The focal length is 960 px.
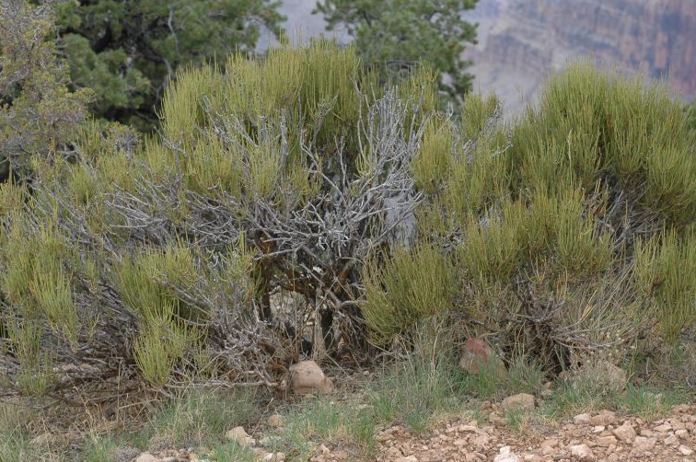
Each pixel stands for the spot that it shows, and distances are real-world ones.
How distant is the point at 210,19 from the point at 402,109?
5.73m

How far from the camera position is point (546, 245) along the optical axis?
15.1 ft

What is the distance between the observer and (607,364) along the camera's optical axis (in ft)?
15.0

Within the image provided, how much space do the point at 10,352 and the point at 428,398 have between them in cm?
213

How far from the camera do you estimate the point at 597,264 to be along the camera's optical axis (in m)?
4.52

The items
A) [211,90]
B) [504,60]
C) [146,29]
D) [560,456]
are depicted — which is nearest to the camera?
[560,456]

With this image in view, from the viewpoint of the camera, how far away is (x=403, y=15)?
11.8 m

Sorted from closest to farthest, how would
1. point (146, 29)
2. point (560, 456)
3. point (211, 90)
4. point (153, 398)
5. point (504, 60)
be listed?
1. point (560, 456)
2. point (153, 398)
3. point (211, 90)
4. point (146, 29)
5. point (504, 60)

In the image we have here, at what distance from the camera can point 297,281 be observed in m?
5.24

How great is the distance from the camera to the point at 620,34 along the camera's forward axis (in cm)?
7137

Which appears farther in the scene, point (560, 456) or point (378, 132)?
point (378, 132)

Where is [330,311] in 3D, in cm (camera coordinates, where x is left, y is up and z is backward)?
(10, -45, -536)

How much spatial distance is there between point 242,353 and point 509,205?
4.88 feet

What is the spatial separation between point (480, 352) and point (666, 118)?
1.82 m

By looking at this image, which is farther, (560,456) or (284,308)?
(284,308)

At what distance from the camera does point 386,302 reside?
4.62m

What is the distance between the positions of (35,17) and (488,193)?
3638 mm

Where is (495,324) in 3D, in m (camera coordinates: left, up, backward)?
(-0.73, -0.46, -4.73)

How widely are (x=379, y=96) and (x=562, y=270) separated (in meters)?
1.85

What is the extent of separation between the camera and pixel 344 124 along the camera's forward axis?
566 centimetres

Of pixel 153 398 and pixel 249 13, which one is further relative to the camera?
pixel 249 13

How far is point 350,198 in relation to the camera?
5.12m

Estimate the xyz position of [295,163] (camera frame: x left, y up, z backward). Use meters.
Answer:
(0.27, 0.36, -5.07)
